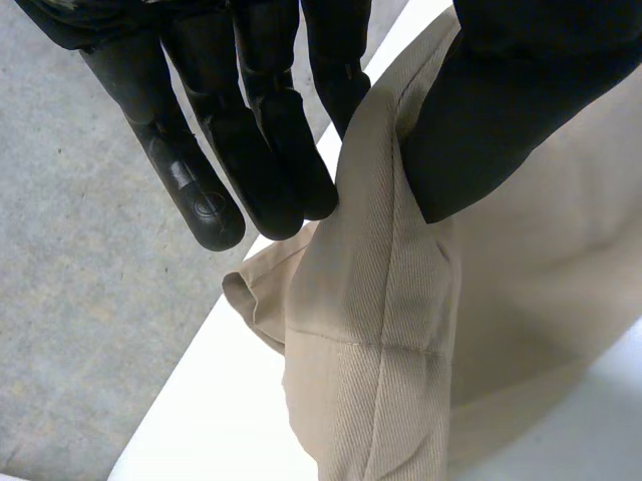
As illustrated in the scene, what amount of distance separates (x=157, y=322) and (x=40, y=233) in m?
0.214

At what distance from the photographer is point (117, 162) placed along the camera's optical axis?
0.597m

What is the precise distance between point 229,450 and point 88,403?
0.356 meters

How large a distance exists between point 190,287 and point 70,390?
0.761 ft

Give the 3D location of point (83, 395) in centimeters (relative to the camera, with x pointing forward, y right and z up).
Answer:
(60.6, -37.0, -23.6)

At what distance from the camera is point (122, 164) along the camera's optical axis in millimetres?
601

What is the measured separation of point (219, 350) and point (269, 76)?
47.8 centimetres

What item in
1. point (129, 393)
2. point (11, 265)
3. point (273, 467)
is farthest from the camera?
point (129, 393)

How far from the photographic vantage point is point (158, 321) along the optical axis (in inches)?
25.36

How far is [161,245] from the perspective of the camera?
25.00 inches

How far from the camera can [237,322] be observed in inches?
22.06

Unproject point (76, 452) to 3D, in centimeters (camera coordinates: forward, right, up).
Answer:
(61.0, -38.3, -32.7)

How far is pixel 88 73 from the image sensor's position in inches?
22.48

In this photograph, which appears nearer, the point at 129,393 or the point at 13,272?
the point at 13,272

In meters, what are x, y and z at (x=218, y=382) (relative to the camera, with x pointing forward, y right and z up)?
(0.494, -0.131, -0.175)

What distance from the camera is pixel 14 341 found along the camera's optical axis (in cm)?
56.1

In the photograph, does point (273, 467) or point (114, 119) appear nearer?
point (273, 467)

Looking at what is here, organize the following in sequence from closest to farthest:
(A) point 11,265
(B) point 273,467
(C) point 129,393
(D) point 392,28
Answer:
(B) point 273,467, (A) point 11,265, (C) point 129,393, (D) point 392,28

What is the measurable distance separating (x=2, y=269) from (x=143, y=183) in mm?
223

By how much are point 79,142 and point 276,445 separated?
51.1 cm

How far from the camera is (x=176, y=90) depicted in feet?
2.053

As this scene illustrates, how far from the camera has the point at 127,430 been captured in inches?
25.16

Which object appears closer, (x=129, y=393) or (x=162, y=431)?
(x=162, y=431)
